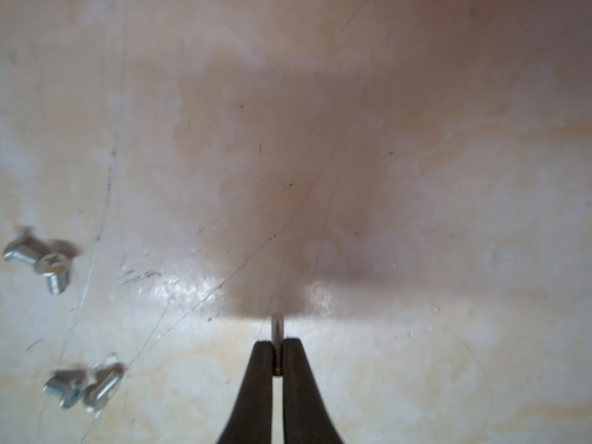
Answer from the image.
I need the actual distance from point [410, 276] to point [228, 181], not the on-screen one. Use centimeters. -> 8.5 cm
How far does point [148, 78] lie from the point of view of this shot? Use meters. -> 0.081 m
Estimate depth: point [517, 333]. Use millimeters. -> 125 mm
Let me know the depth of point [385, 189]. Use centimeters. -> 10.1 cm
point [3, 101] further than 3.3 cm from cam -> Yep
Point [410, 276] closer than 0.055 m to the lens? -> Nope
